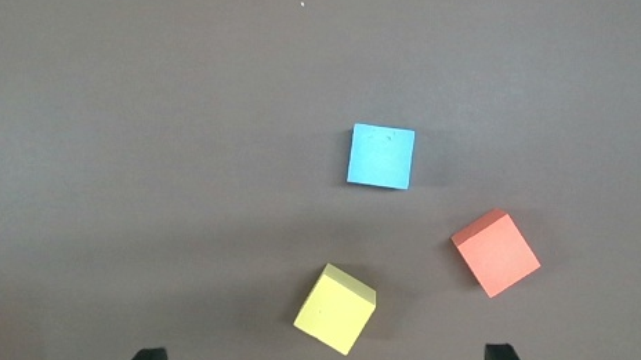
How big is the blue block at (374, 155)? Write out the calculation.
Physical size ~ 5.9 cm
Endpoints: (351, 152), (410, 160)
Size in the image = sqrt((410 - 351)**2 + (160 - 152)**2) = 60 px
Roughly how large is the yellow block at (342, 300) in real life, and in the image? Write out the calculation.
Physical size ~ 7.1 cm
Endpoints: (320, 339), (355, 278)
Size in the image = sqrt((355 - 320)**2 + (339 - 278)**2) = 70 px
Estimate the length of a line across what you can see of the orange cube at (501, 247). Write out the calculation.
Physical size ~ 6.2 cm
Endpoints: (469, 268), (522, 235)
Size in the image = sqrt((522 - 469)**2 + (268 - 235)**2) = 62 px
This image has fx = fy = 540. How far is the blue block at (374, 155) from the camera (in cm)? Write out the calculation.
Depth = focal length * physical size / size in the image = 540 * 5.9 / 60 = 53.1 cm
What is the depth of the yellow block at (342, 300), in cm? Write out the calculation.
Depth = focal length * physical size / size in the image = 540 * 7.1 / 70 = 54.8 cm
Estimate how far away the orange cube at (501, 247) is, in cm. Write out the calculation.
Depth = focal length * physical size / size in the image = 540 * 6.2 / 62 = 54.0 cm
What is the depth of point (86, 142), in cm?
59.6
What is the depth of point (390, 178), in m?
0.532
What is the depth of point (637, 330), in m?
0.586
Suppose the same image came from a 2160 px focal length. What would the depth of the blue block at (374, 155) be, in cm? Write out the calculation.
Depth = focal length * physical size / size in the image = 2160 * 5.9 / 60 = 212.4 cm
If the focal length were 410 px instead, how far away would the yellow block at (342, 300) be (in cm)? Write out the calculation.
Depth = focal length * physical size / size in the image = 410 * 7.1 / 70 = 41.6 cm
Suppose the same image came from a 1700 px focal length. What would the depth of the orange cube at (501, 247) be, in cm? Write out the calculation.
Depth = focal length * physical size / size in the image = 1700 * 6.2 / 62 = 170.0 cm
